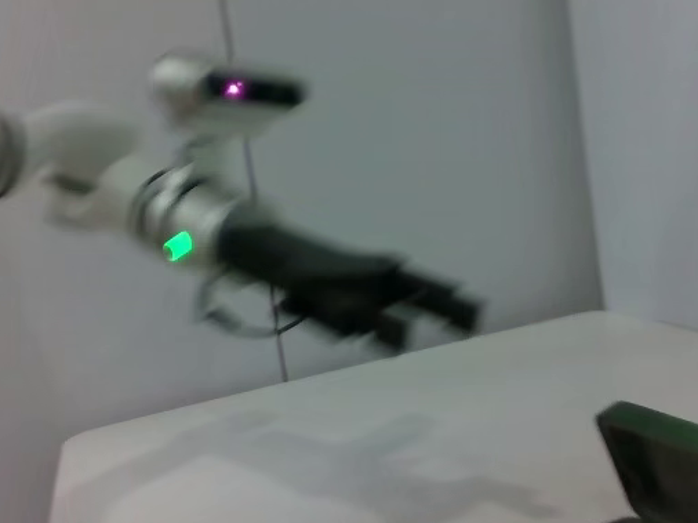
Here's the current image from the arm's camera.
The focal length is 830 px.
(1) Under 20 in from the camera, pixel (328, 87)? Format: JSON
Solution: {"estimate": false}
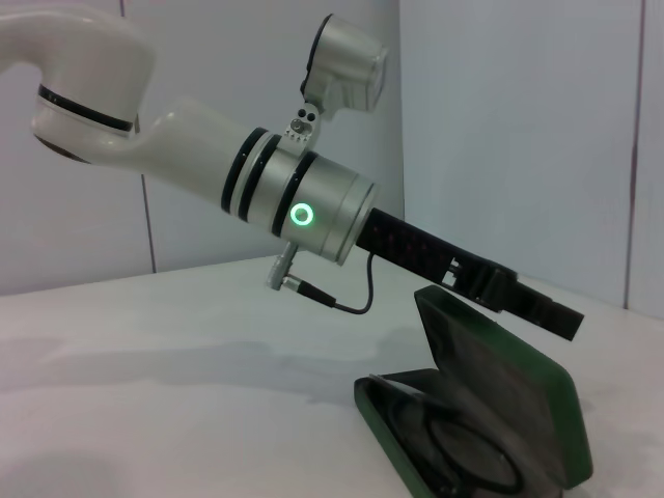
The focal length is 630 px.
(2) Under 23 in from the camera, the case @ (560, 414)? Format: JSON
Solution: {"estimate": true}
